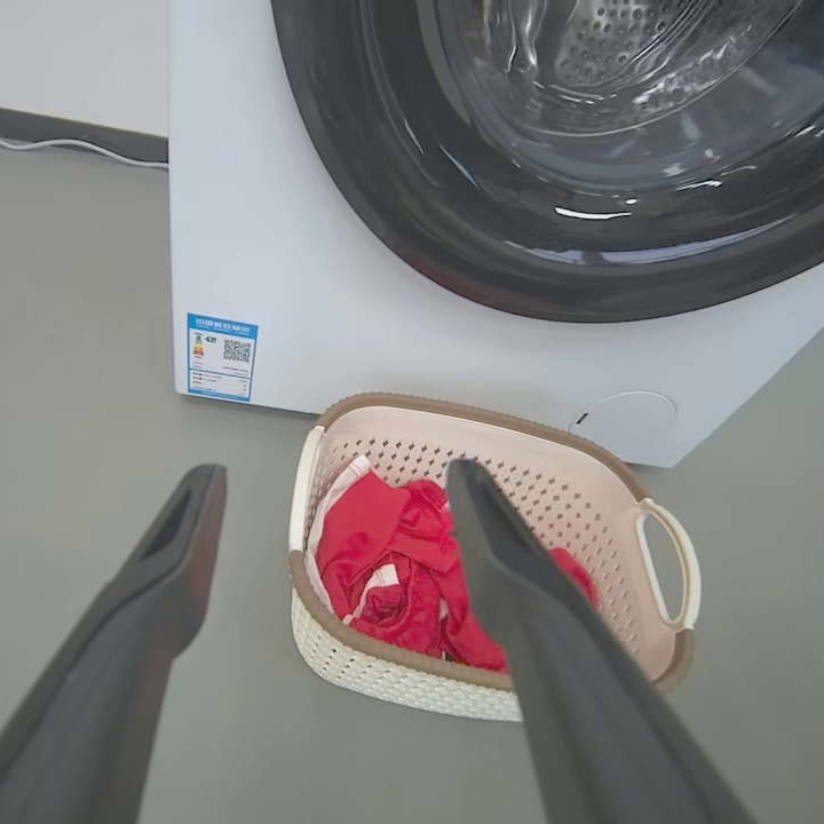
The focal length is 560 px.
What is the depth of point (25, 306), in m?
0.640
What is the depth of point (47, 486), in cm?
49.4
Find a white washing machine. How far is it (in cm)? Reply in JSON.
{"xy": [537, 207], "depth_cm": 41.0}
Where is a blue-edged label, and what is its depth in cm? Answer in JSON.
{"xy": [216, 339], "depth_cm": 53.1}
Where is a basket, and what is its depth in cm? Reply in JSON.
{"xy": [578, 496], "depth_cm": 50.8}
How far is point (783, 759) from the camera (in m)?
0.476
